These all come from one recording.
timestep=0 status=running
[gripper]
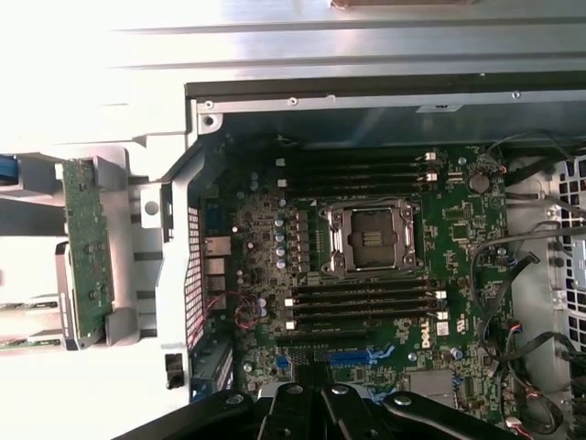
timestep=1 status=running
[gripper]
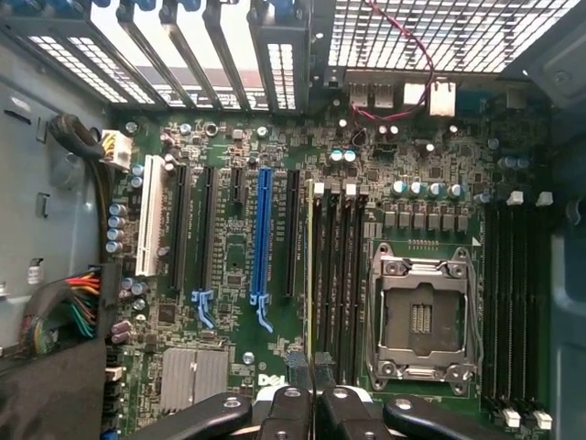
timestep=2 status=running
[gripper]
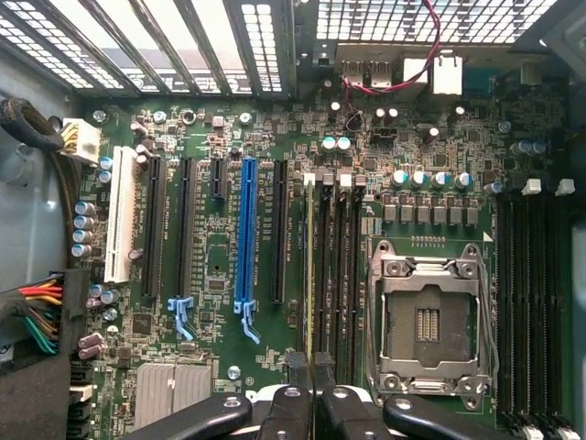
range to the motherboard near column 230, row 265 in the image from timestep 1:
26.3 cm
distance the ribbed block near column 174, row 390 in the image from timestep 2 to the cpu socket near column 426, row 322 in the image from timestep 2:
16.2 cm
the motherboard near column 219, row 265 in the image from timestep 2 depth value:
23.4 cm
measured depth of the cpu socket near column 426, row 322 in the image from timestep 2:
22.6 cm
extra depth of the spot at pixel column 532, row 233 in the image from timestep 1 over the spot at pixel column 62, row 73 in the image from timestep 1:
4.2 cm
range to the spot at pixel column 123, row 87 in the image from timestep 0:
38.2 cm
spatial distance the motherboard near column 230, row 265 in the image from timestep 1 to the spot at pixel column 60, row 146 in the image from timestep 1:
13.3 cm
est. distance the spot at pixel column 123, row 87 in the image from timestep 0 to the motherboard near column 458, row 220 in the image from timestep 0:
37.8 cm
